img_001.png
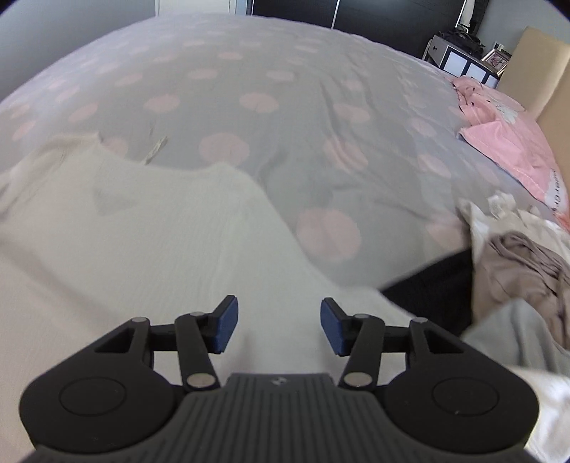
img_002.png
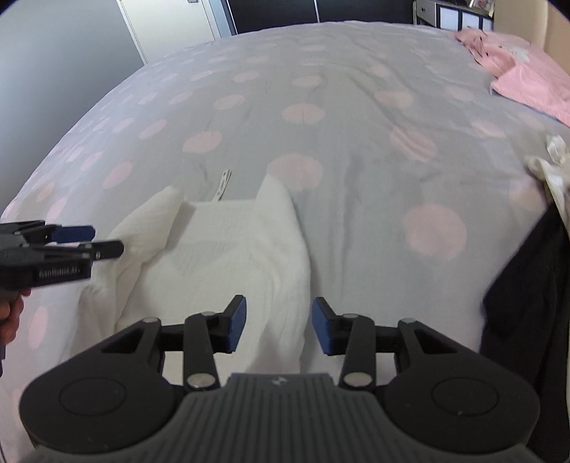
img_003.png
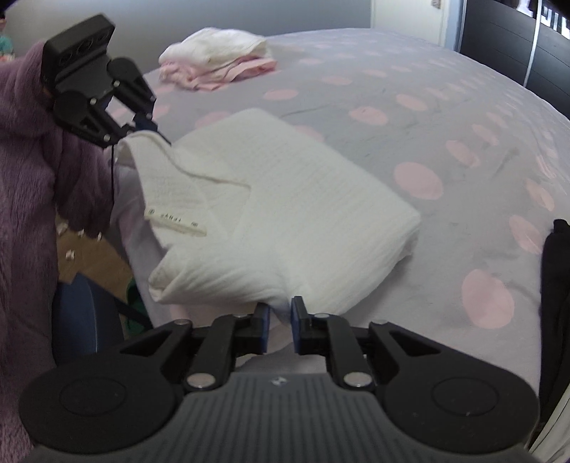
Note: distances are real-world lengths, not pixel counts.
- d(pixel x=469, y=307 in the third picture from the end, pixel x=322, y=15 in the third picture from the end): 220.6 centimeters
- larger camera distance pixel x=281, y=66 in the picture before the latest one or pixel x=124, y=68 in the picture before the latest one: Pixel x=124, y=68 in the picture before the latest one
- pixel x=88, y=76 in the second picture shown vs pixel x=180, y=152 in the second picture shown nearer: Pixel x=180, y=152 in the second picture shown
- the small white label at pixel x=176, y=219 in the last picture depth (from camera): 19.7 centimeters
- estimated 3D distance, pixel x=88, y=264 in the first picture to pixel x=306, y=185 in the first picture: 26.8 centimeters
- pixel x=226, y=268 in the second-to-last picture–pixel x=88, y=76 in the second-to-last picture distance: 226.7 centimeters
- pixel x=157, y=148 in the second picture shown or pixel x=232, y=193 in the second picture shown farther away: Pixel x=157, y=148 in the second picture shown
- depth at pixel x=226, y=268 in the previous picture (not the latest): 26.5 centimeters
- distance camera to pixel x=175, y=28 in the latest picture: 128.5 centimeters
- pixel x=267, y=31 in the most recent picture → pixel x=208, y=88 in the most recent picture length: 169.7 centimeters
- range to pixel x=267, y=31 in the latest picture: 163.0 centimeters
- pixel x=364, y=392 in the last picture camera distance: 5.0 centimeters
